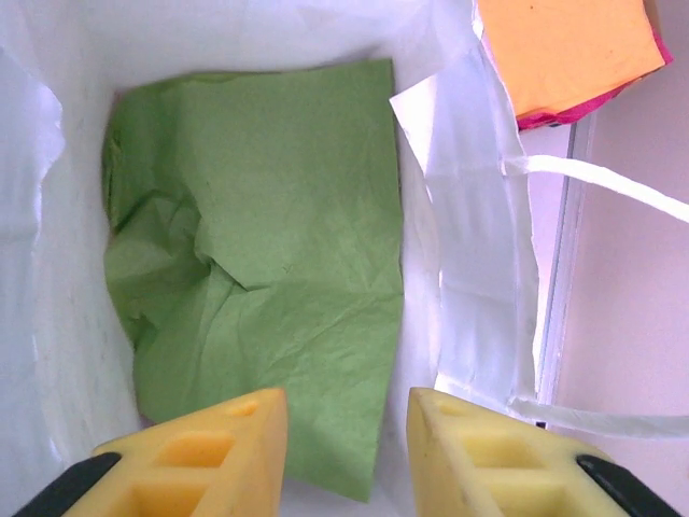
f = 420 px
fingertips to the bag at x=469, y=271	7.7 cm.
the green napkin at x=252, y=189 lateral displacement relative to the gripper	Left: 4.6 cm.
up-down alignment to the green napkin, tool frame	Up: 1.1 cm.
